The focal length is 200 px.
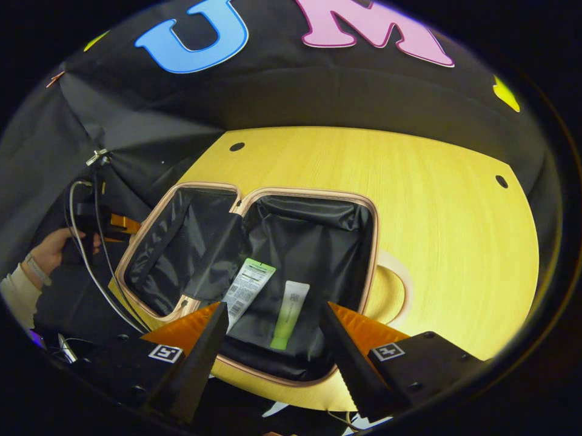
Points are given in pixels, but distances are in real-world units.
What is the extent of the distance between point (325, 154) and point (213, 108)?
1.329 ft

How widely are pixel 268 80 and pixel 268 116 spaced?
169 millimetres

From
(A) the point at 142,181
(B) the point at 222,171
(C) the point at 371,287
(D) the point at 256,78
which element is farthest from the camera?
(A) the point at 142,181

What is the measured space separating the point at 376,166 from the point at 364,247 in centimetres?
26.6

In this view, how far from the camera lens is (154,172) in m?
0.602

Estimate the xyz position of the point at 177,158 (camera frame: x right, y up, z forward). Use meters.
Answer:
(-0.439, 0.271, 0.635)

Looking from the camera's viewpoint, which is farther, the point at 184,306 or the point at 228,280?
the point at 228,280

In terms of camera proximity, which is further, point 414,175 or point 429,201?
point 414,175

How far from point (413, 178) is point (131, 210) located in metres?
1.006

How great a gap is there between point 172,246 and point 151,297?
12.6 centimetres

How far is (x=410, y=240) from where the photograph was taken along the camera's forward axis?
0.989 ft

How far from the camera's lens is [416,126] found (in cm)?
41.0

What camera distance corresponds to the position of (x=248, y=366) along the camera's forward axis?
0.172 m

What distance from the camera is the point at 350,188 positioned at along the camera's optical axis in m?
0.399

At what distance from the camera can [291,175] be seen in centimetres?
45.5

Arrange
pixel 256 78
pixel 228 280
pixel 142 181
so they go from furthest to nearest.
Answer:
1. pixel 142 181
2. pixel 256 78
3. pixel 228 280

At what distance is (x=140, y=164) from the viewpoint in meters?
0.546

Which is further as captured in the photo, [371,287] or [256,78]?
[256,78]

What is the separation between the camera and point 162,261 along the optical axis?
31.1 cm

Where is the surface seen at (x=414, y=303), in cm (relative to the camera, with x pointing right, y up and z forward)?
(20.4, -15.0, 23.4)

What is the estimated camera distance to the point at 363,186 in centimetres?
39.3

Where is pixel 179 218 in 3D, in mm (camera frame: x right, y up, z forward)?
(-237, -1, 367)

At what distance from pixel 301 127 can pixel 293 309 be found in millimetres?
593
